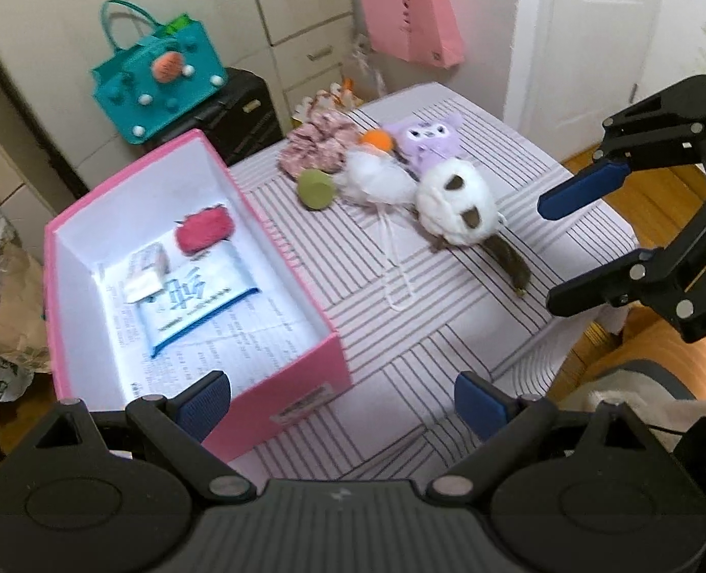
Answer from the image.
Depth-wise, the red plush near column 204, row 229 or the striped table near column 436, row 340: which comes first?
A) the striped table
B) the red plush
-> A)
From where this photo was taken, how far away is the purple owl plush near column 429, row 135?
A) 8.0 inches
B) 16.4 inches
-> B)
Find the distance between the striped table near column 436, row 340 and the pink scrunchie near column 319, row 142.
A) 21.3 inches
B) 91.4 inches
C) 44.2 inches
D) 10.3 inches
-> D)
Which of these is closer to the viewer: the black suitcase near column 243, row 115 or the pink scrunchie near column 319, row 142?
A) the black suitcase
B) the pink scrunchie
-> B)
